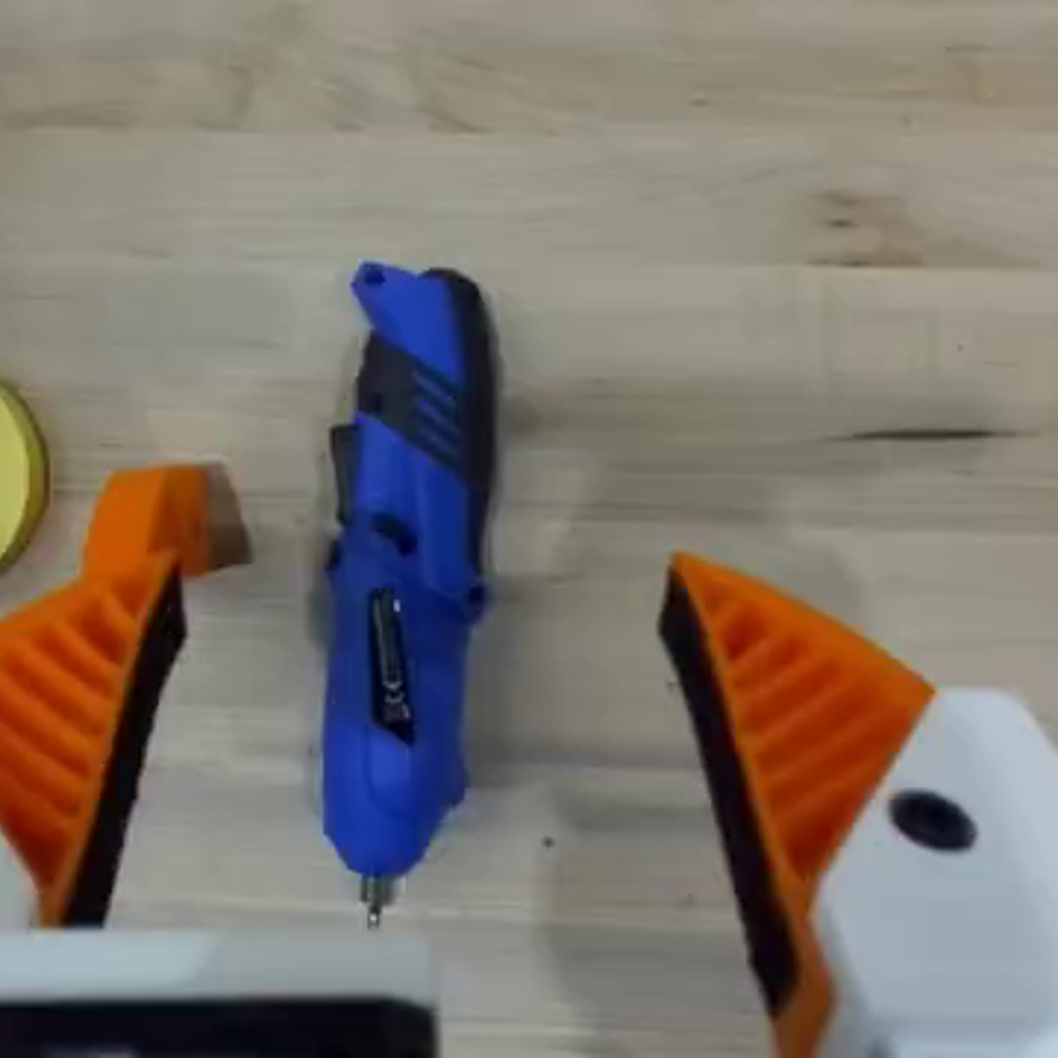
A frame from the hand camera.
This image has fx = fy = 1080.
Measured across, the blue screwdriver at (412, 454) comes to 52 millimeters.
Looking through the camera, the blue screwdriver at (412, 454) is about 348 millimeters away.
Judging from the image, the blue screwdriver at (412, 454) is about 198 millimeters long.
